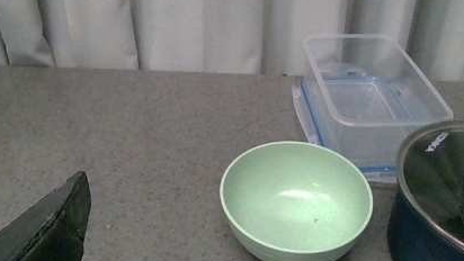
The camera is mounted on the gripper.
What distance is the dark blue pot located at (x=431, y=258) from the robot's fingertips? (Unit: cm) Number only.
29.6

